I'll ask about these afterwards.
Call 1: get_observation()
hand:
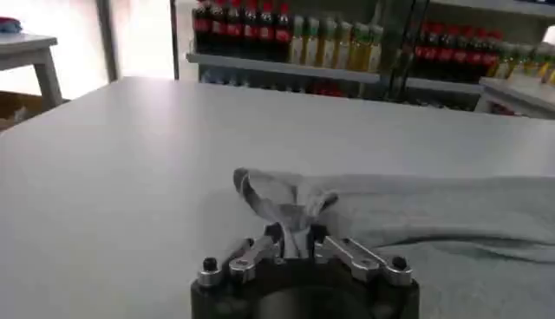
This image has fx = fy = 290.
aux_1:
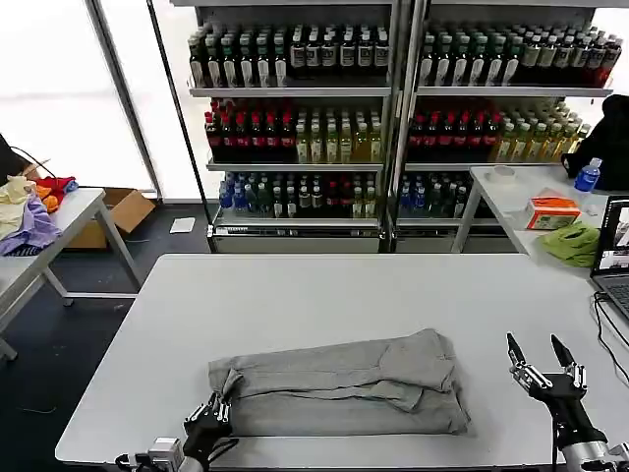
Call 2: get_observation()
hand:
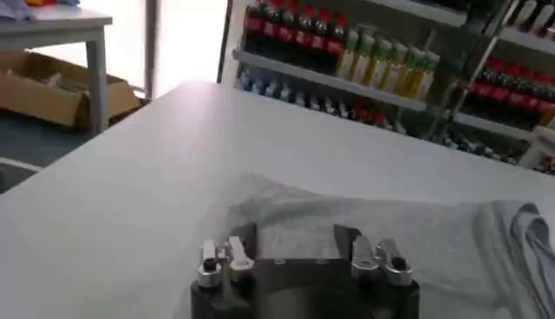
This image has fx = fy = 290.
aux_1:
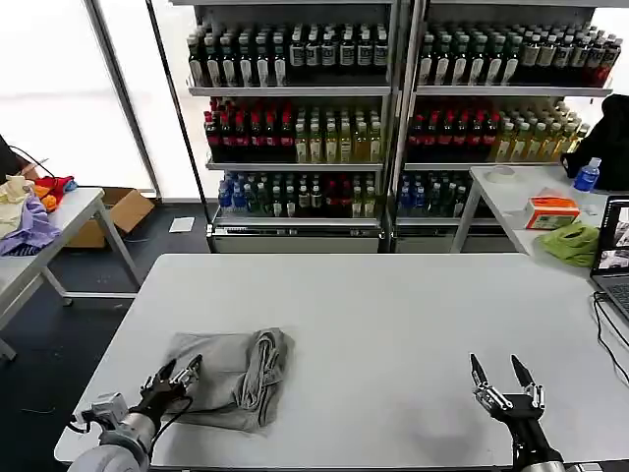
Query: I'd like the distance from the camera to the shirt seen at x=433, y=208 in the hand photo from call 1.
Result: 27.3 cm.
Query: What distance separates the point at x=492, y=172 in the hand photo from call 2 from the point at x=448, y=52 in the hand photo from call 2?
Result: 89.3 cm.
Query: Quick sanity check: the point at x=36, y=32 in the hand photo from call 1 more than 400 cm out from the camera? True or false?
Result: False.
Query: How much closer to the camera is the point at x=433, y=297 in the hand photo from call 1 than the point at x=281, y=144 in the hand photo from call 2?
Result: 22.5 cm.
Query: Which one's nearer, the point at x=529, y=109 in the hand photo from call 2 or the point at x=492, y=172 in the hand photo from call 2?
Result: The point at x=492, y=172 in the hand photo from call 2.
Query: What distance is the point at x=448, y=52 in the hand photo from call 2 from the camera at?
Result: 120.1 cm.
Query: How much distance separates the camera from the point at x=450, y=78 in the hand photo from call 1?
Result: 135.7 cm.
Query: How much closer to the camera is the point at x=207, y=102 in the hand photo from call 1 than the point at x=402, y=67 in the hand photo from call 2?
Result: 72.9 cm.
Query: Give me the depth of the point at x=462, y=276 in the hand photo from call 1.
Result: 19.7 cm.
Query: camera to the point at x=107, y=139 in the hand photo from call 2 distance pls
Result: 30.6 cm.
